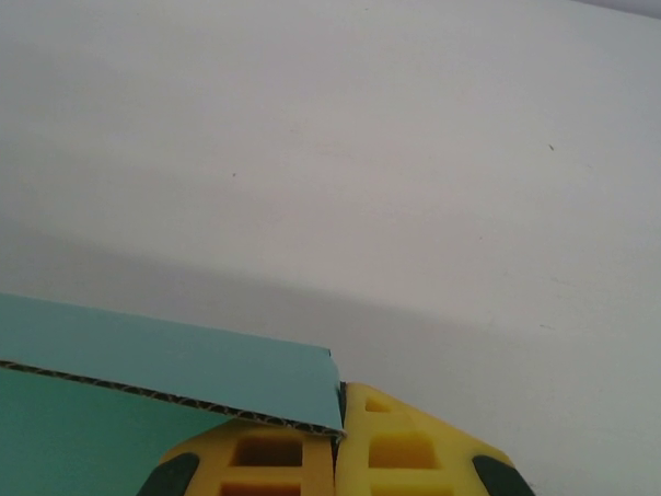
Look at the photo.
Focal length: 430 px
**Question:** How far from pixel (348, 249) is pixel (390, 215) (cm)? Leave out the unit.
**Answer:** 3.7

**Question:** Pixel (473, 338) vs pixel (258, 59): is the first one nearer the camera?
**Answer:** Yep.

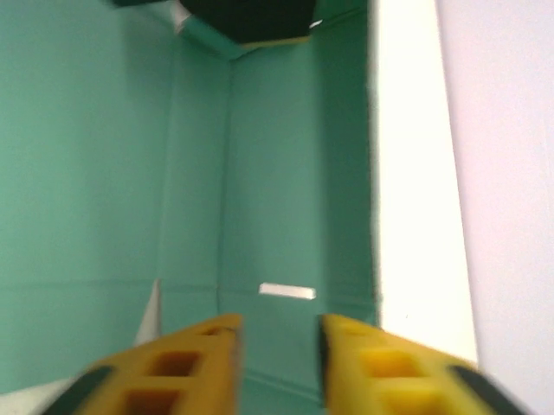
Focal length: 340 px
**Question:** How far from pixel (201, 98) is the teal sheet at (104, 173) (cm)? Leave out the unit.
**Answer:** 7.7

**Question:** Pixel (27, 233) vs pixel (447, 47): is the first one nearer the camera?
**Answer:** Yep.

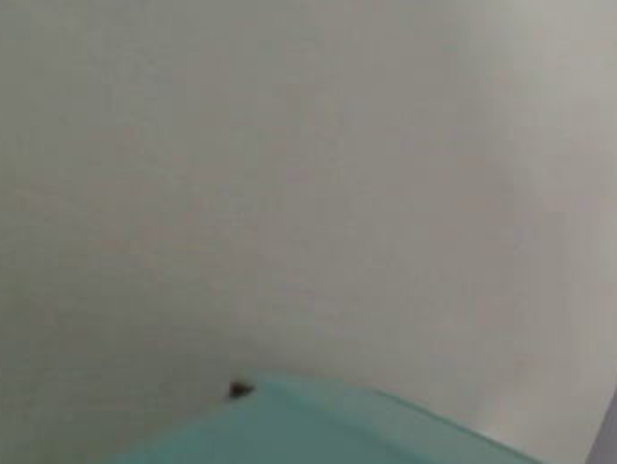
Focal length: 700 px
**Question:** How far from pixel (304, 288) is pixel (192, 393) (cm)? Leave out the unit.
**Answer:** 3.7

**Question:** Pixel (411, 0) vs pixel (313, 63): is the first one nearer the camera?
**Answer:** Nope.

